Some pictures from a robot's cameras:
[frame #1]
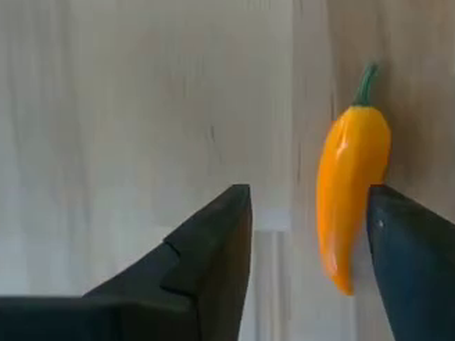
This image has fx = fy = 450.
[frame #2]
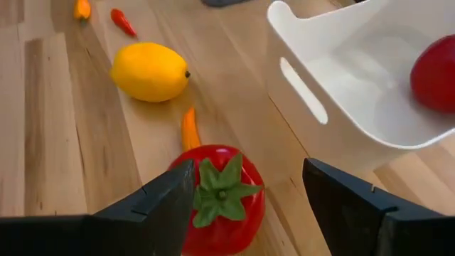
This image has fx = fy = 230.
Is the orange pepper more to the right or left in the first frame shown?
right
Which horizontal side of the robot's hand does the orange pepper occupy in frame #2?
left
